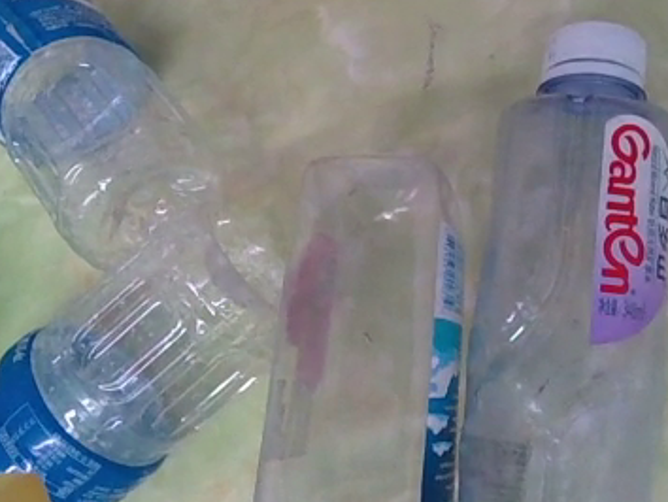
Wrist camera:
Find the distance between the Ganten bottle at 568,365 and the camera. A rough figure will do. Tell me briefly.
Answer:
The z-distance from the camera to the Ganten bottle at 568,365 is 19 cm.
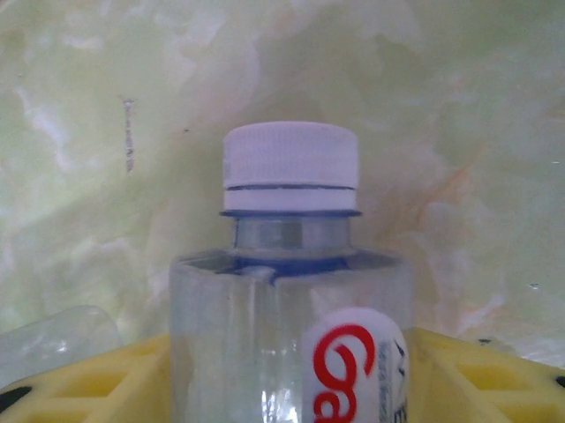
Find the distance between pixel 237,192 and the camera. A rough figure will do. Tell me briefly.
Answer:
The z-distance from the camera to pixel 237,192 is 7 cm.
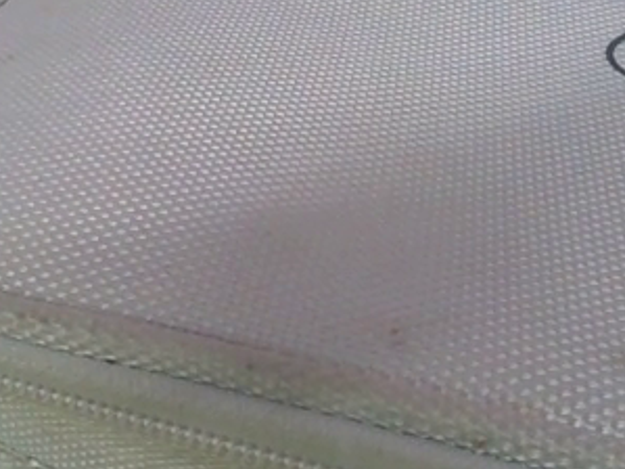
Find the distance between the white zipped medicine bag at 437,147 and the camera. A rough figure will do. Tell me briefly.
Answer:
The z-distance from the camera to the white zipped medicine bag at 437,147 is 12 cm.
